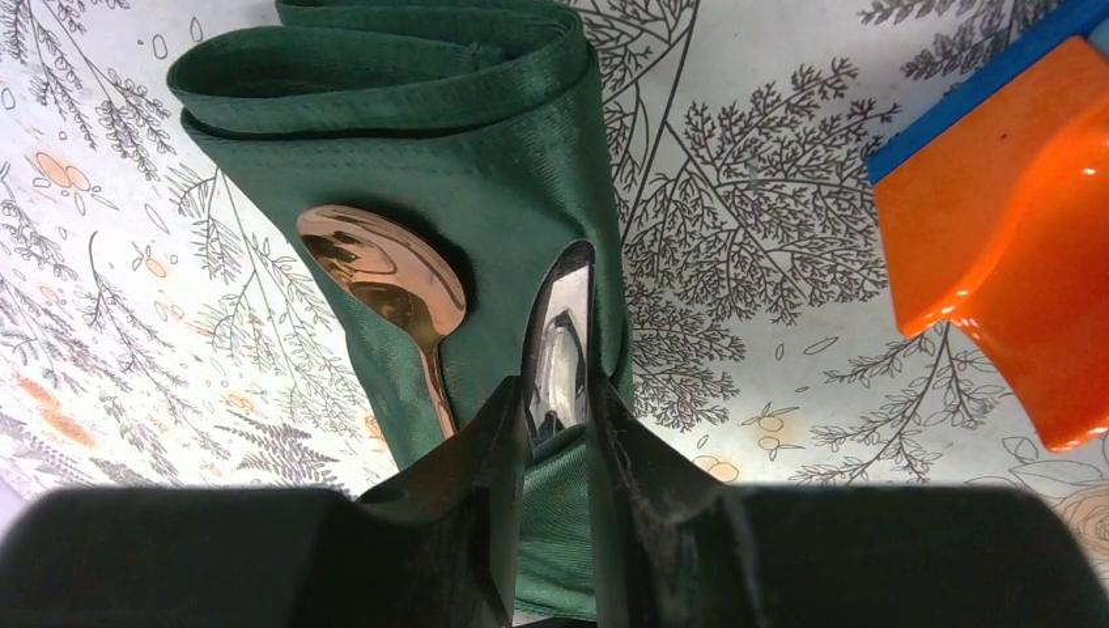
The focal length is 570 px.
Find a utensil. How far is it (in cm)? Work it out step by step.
Location: (556, 340)
Edges: (524, 343), (588, 346)
Apparent size = √((588 - 524)² + (346 - 343)²) = 64 px
True size ≈ 1.5 cm
Depth = focal length · true size / apparent size = 570 · 1.5 / 64 = 13.4 cm
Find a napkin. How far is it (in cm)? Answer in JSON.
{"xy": [406, 110], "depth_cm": 9.5}
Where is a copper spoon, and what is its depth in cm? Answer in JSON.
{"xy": [368, 251], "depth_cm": 12.7}
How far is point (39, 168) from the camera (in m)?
0.192
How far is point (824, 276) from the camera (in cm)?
12.5
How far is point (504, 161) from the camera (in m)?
0.099
